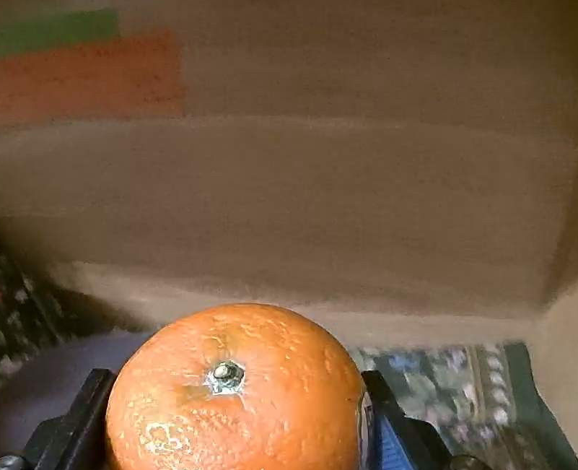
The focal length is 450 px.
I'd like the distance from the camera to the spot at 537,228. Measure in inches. The depth is 12.7 inches.
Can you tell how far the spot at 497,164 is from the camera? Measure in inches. The camera is 12.2 inches from the spot at 497,164.
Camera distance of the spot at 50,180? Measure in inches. Maybe 13.8 inches.
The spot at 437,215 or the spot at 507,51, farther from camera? The more distant is the spot at 437,215.
